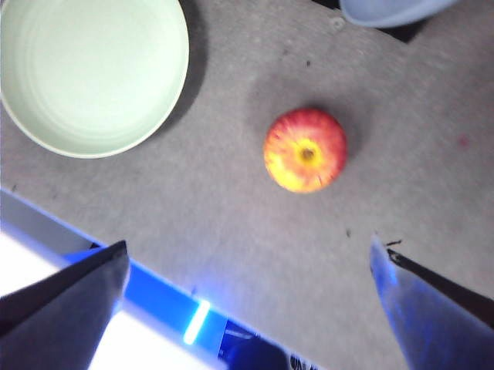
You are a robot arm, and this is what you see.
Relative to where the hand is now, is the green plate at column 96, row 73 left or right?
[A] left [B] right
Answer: [A] left
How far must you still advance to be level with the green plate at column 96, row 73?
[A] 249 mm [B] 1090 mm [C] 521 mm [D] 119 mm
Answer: [A] 249 mm
